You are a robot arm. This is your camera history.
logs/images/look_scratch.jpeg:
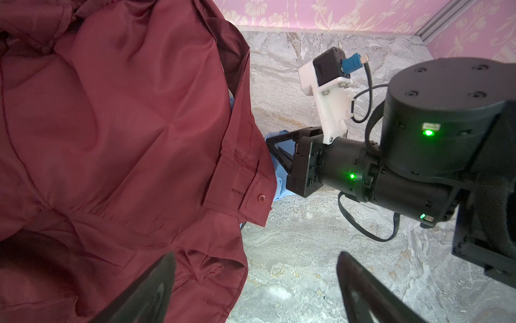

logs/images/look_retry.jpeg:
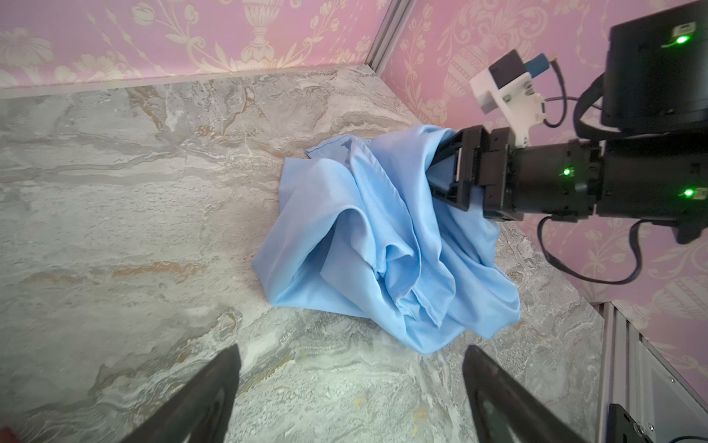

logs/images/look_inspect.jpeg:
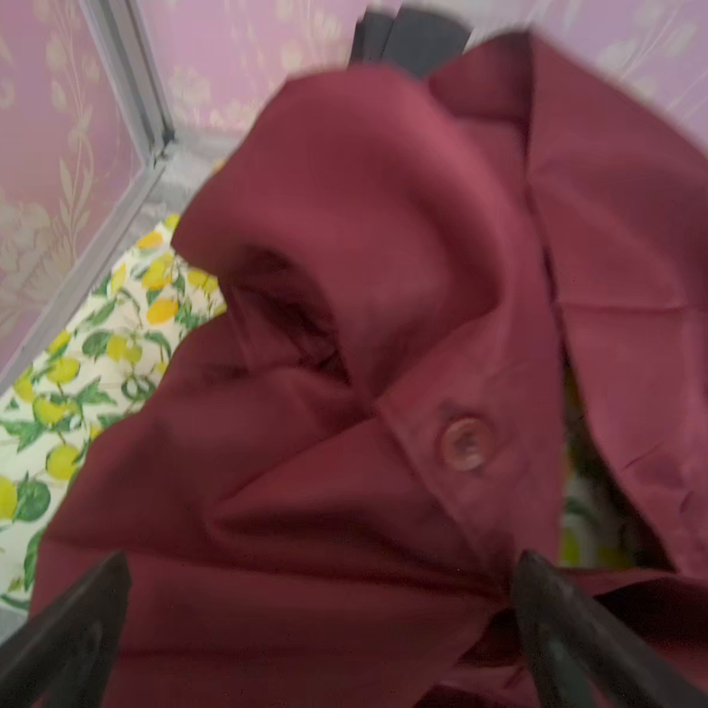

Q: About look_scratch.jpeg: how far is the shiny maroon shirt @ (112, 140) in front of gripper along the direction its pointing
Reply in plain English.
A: The fingertips would come level with the shiny maroon shirt @ (112, 140) after a forward move of 7.0 cm.
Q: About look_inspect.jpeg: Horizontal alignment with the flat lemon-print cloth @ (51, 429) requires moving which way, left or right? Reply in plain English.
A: To bring the tool in line with the flat lemon-print cloth @ (51, 429), nudge it left.
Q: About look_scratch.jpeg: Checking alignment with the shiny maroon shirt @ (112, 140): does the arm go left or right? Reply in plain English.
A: To line up with the shiny maroon shirt @ (112, 140), the gripper must shift left.
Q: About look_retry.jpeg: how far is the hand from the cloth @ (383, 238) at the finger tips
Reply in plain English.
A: The cloth @ (383, 238) is located 12.4 cm from the end effector's fingertips.
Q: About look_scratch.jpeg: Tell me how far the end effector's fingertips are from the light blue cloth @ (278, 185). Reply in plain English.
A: The Euclidean distance from the gripper fingertips to the light blue cloth @ (278, 185) is 18.3 cm.
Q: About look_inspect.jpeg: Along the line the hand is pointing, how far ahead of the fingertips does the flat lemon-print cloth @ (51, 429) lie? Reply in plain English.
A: Ignoring sideways offset, the flat lemon-print cloth @ (51, 429) is ahead of the fingertips along the tool axis by 12.0 cm.
